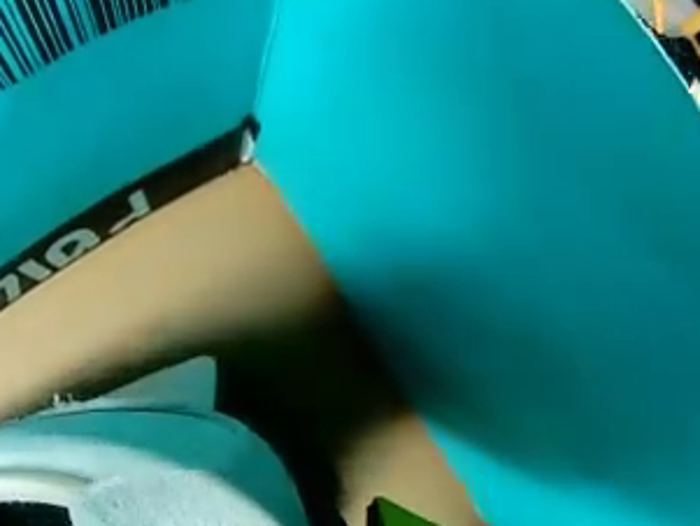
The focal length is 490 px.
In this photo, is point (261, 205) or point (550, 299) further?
point (261, 205)

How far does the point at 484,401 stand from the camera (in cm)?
12.5

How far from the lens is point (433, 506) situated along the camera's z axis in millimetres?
171

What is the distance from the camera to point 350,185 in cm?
12.9

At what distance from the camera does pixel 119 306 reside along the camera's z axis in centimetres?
16.4

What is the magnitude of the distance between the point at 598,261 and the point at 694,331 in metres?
0.018

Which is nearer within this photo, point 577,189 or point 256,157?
point 577,189

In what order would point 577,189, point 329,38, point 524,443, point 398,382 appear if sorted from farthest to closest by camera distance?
point 398,382 → point 524,443 → point 329,38 → point 577,189

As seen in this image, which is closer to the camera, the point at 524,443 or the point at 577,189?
the point at 577,189

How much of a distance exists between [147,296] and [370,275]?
0.266ft

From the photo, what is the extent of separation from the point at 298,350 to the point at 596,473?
0.364ft

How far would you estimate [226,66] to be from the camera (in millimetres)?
117

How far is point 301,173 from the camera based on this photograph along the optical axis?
15.4 cm

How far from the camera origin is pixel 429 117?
0.086 metres

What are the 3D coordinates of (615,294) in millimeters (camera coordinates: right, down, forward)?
(41, 4, 68)

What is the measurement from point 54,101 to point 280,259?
10.6 centimetres

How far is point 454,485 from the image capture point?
0.577 feet

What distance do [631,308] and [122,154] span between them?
4.94 inches

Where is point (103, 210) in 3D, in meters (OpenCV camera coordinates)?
(-0.079, -0.019, 0.146)

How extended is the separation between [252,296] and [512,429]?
3.98 inches

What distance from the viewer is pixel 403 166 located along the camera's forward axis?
4.02 inches

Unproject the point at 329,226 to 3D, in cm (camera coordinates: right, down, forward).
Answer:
(-0.7, -1.2, 15.8)

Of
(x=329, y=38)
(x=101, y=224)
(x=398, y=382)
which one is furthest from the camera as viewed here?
(x=398, y=382)
